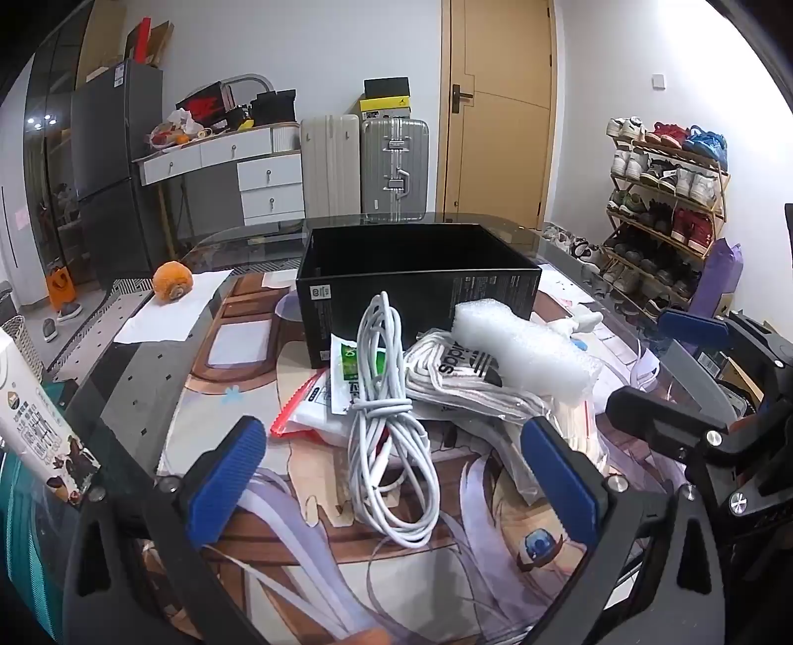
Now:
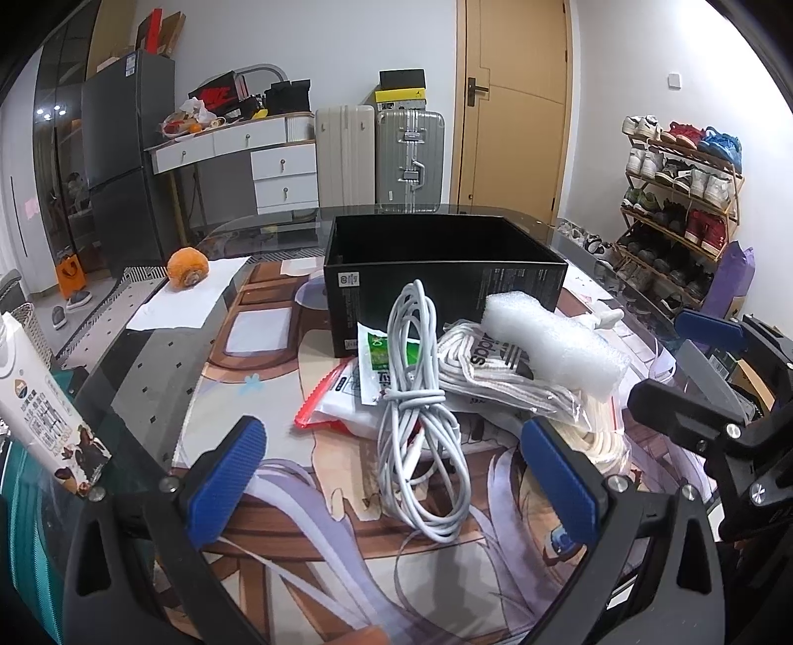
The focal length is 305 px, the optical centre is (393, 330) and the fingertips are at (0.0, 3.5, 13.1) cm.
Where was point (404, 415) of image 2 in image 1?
[371, 424]
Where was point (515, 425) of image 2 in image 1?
[488, 432]
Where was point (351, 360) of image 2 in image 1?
[325, 371]
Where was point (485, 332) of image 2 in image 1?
[456, 340]
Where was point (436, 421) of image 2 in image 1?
[404, 430]
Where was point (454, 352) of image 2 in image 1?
[423, 361]
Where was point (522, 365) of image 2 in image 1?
[491, 373]
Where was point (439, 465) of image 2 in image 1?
[409, 472]
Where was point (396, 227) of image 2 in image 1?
[371, 239]
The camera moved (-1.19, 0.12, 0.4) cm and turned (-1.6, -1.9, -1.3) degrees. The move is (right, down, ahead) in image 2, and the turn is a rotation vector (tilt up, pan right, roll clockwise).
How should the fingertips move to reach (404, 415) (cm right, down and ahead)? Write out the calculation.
Match in image 1: (371, 424)
Lens distortion: small
Without the rotation = (371, 424) rotated by (1.6, 1.9, 1.3) degrees = (379, 414)
Parallax in x = 379 - 404 = -25 px
Pixels from centre = 379 - 393 = -14 px
Depth = (focal length * move right - pixels from centre * move ahead) / parallax = (305 * (-1.19) - (-14) * 0.4) / (-25) = (-362.95 - (-5.6)) / (-25) = -357.35 / (-25) = 14.3 cm
Right of the camera = (x - centre x) * depth / focal length = (404 - 393) * 14.3 / 305 = 0.5 cm
Down from the camera = (y - centre y) * depth / focal length = (415 - 330) * 14.3 / 305 = 4.0 cm
Offset = (right, down, depth) - fingertips = (0.5, 4.0, 14.3) - (0.0, 3.5, 13.1) = (0.5, 0.5, 1.2) cm
Between the fingers? maybe
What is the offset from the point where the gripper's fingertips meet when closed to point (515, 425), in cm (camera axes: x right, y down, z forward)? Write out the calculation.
Match in image 1: (488, 432)
Lens distortion: too large to triangulate
Depth ≈ 16.6 cm
Right of the camera ≈ 7.3 cm
Down from the camera ≈ 5.7 cm
Offset = (right, down, depth) - fingertips = (7.3, 5.7, 16.6) - (0.0, 3.5, 13.1) = (7.3, 2.2, 3.5) cm
Between the fingers? no
